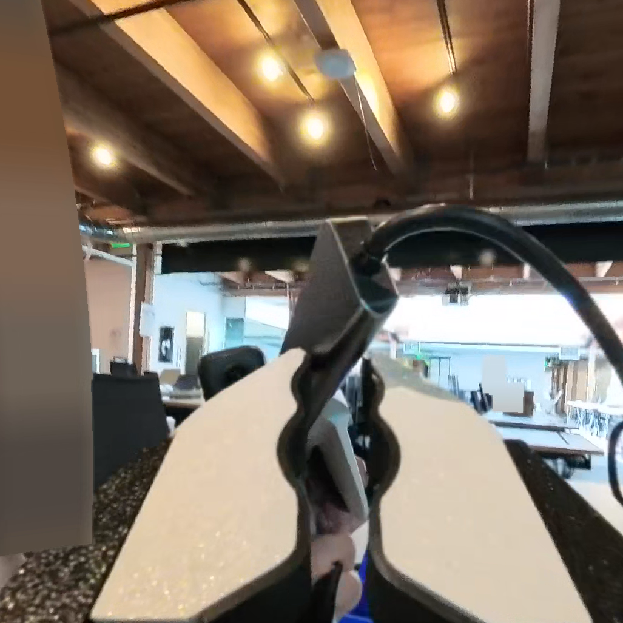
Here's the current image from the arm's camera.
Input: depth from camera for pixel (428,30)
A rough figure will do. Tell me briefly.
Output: It's 12ft away.
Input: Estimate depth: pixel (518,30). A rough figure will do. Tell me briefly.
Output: Somewhere near 12ft.
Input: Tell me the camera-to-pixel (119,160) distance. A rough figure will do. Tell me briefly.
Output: Depth: 18ft.
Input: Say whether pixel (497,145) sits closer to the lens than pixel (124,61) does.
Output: No
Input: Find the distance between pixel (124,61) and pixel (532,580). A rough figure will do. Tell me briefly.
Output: approx 16ft
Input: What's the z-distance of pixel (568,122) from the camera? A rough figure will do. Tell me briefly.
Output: The depth is 15ft.
